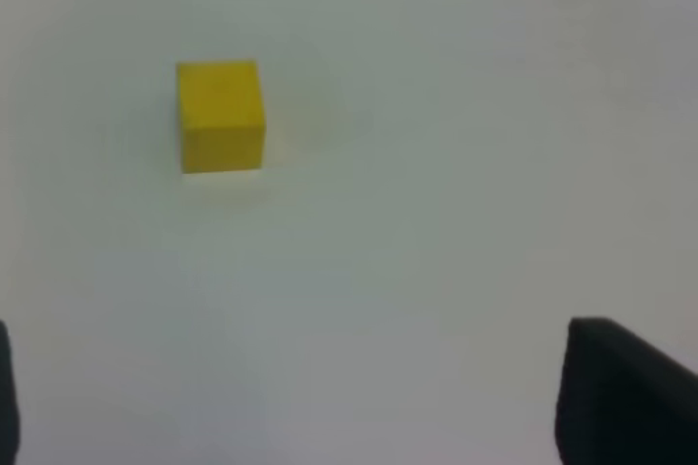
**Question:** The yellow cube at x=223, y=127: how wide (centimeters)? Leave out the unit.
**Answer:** 3.8

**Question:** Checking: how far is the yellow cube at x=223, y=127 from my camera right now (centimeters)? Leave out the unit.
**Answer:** 37.5

